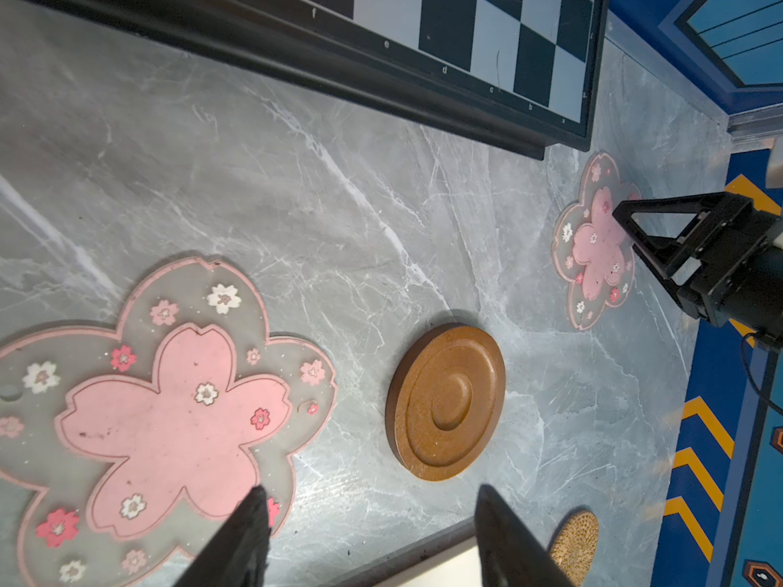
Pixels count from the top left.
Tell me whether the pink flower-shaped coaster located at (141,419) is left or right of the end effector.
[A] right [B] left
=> [B]
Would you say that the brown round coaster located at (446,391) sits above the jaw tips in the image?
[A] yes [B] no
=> [A]
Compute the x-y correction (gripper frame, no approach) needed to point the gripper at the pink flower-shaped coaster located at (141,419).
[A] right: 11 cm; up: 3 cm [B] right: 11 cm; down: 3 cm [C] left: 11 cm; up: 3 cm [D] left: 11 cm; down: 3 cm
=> [D]
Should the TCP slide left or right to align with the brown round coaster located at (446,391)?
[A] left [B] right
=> [B]
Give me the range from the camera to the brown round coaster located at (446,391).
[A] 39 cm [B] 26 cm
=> [B]
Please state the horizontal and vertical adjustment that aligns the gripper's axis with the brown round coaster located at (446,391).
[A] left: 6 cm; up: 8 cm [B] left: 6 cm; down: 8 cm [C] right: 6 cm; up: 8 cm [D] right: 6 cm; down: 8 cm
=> [D]
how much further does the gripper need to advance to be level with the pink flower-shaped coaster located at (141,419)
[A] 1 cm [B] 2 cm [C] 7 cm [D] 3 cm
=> [C]
